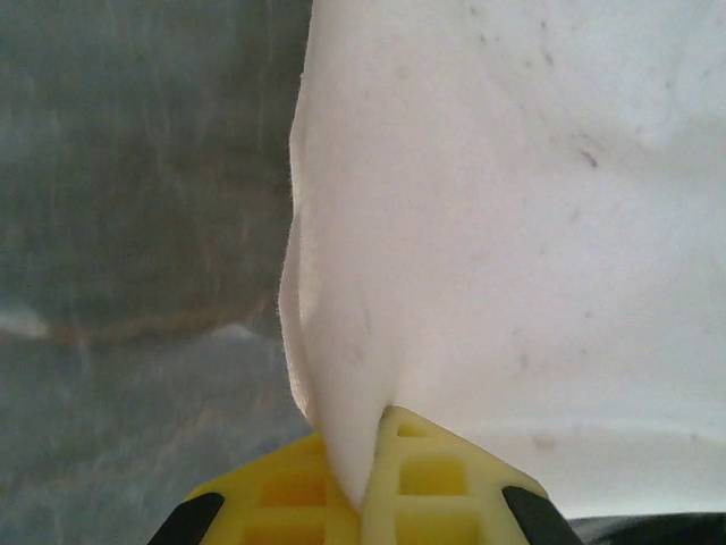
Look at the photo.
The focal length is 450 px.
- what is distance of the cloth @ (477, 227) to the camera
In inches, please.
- 5.6 in
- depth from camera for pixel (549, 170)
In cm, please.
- 14.7 cm
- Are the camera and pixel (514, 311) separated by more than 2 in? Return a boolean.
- true
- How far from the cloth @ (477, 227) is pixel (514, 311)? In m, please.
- 0.035 m
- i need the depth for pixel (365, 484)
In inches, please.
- 2.5 in
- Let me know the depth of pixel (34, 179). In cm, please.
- 9.2 cm
